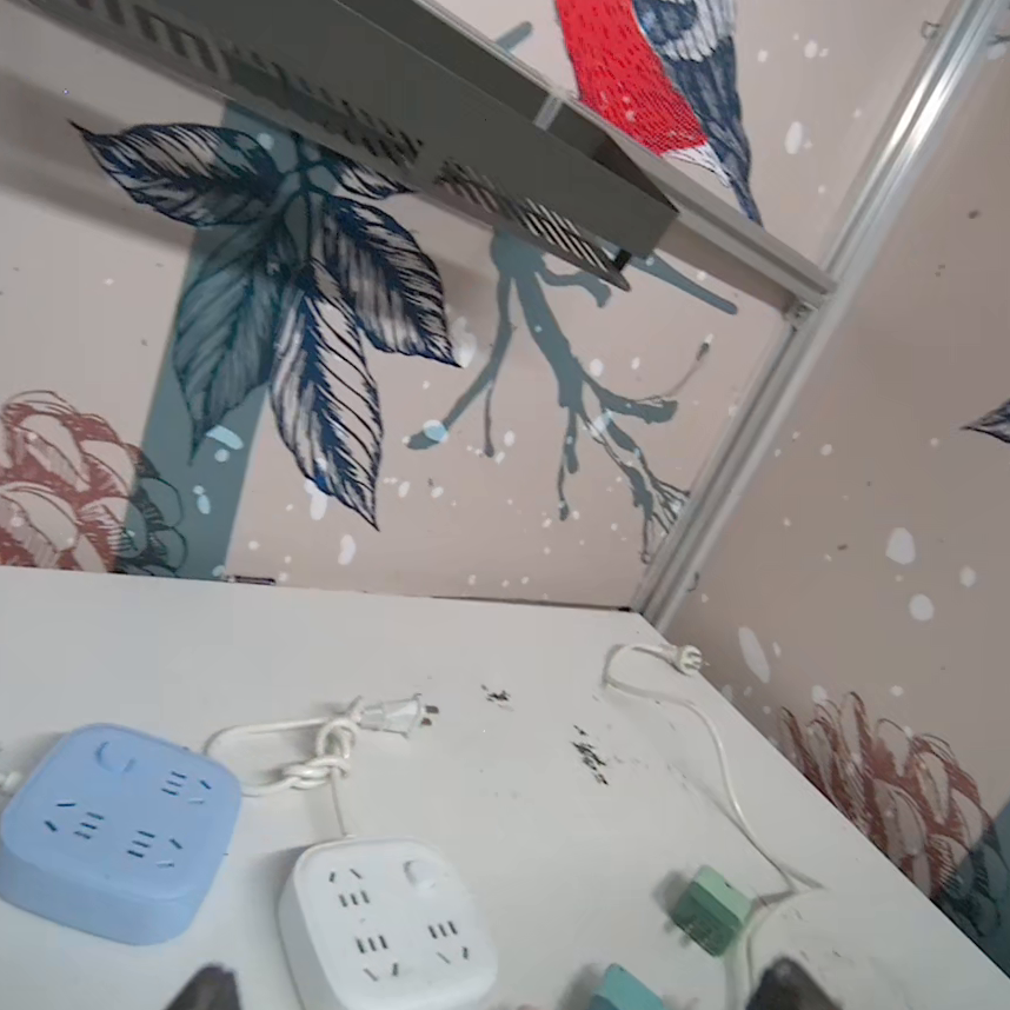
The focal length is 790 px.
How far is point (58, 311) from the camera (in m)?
0.523
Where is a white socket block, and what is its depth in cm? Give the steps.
Pixel: (392, 956)
Edges: (289, 969), (478, 912)
Apparent size = sqrt((478 - 289)^2 + (969 - 912)^2) = 197 px
True size: about 10.0 cm
Distance from the camera = focal length * true size / apparent size = 790 * 10.0 / 197 = 40.1 cm
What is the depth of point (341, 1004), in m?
0.355
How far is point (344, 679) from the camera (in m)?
0.611
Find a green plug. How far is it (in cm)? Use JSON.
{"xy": [713, 906], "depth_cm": 53.1}
